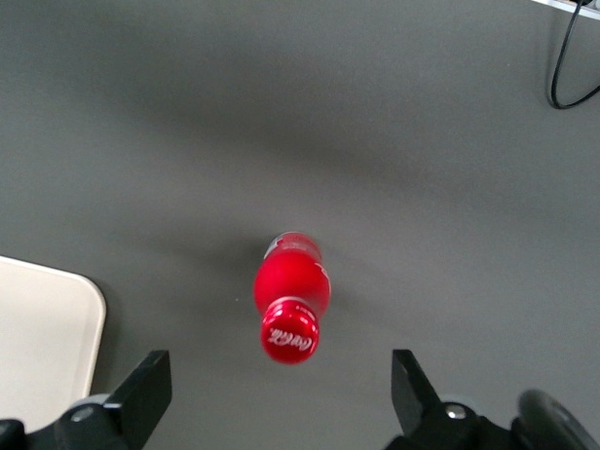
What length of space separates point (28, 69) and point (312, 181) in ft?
0.877

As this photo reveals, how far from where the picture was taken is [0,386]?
35.6 cm

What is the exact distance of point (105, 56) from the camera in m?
0.327

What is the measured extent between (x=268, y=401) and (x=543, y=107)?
0.382m

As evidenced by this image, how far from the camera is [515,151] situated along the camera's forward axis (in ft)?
1.137

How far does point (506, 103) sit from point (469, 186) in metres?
0.081

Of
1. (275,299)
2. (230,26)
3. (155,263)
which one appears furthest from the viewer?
(155,263)

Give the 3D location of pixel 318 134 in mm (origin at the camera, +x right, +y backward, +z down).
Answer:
(16, -340, -81)

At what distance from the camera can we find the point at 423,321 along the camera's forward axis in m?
0.362

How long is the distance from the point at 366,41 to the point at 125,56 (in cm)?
21.3

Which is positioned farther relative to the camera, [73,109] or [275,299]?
[73,109]

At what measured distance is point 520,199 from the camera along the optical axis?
1.154ft

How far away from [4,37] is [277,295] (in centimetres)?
33.6

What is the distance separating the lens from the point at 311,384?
14.41 inches

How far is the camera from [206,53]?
32.9cm

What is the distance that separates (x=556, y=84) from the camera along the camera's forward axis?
1.115 ft

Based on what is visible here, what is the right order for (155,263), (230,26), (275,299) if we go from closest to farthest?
(275,299) → (230,26) → (155,263)

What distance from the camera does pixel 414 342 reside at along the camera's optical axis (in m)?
0.364

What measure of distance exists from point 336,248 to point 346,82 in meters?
0.151

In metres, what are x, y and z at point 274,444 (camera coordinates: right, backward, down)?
(-0.026, -0.372, 0.220)

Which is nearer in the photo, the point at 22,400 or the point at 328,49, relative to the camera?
the point at 328,49

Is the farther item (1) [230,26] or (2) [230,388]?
(2) [230,388]

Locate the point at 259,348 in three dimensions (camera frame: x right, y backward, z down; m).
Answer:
(-0.039, -0.361, 0.119)
